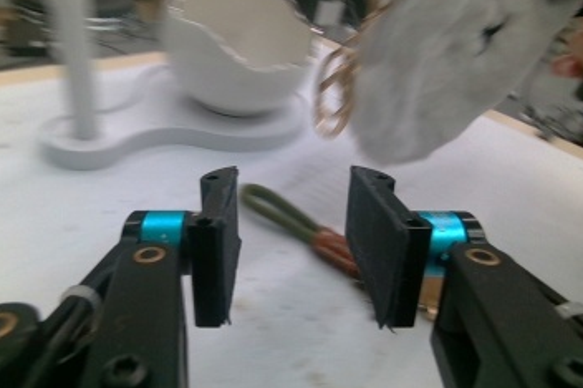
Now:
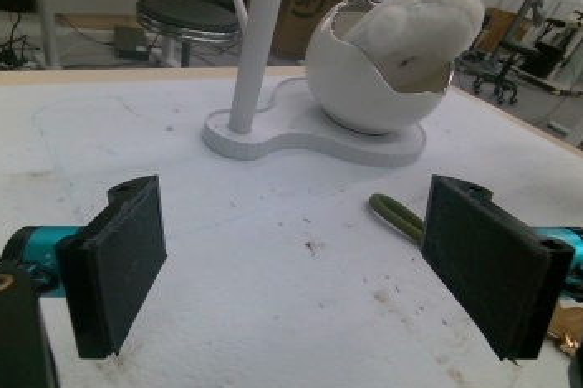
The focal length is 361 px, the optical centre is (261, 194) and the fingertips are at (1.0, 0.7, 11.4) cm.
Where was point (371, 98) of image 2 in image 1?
[231, 80]
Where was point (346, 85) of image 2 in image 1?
[203, 69]
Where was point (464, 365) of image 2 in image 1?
[326, 364]
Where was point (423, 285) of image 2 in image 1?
[291, 281]
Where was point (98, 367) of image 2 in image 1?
out of view
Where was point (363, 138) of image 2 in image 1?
[237, 123]
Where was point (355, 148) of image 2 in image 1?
[225, 135]
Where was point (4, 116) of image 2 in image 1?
out of view
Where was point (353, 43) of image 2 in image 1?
[200, 22]
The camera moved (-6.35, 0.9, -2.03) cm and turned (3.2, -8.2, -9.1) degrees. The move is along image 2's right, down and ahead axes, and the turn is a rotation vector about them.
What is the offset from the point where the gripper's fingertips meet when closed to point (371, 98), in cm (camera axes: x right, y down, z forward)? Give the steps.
Same point in image 1: (231, 80)
Lens distortion: small
Without the rotation = (231, 80) rotated by (-3.2, 8.2, 9.1) degrees = (299, 102)
Shift in x = 299 − 371 = -72 px
Pixels from centre = 299 − 261 = 38 px
Depth = (focal length × move right − pixels from centre × move ahead) ÷ shift = (361 × (-6.35) − 38 × (-2.03)) ÷ (-72) = (-2292.35 − (-77.14)) ÷ (-72) = -2215.21 ÷ (-72) = 30.8 cm
Right of the camera = (x − centre x) × depth ÷ focal length = (371 − 261) × 30.8 ÷ 361 = 9.4 cm
Down from the camera = (y − centre y) × depth ÷ focal length = (98 − 194) × 30.8 ÷ 361 = -8.2 cm
Offset = (right, down, depth) − fingertips = (9.4, -8.2, 30.8) − (1.0, 0.7, 11.4) = (8.4, -8.9, 19.4) cm
Between the fingers? no
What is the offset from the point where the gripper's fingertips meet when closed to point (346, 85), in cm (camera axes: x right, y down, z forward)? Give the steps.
Same point in image 1: (203, 69)
Lens distortion: small
Without the rotation = (203, 69) rotated by (-3.2, 8.2, 9.1) degrees = (274, 89)
Shift in x = 274 − 346 = -72 px
Pixels from centre = 274 − 261 = 13 px
Depth = (focal length × move right − pixels from centre × move ahead) ÷ shift = (361 × (-6.35) − 13 × (-2.03)) ÷ (-72) = (-2292.35 − (-26.39)) ÷ (-72) = -2265.96 ÷ (-72) = 31.5 cm
Right of the camera = (x − centre x) × depth ÷ focal length = (346 − 261) × 31.5 ÷ 361 = 7.4 cm
Down from the camera = (y − centre y) × depth ÷ focal length = (85 − 194) × 31.5 ÷ 361 = -9.5 cm
Offset = (right, down, depth) − fingertips = (7.4, -9.5, 31.5) − (1.0, 0.7, 11.4) = (6.4, -10.2, 20.1) cm
Between the fingers? no
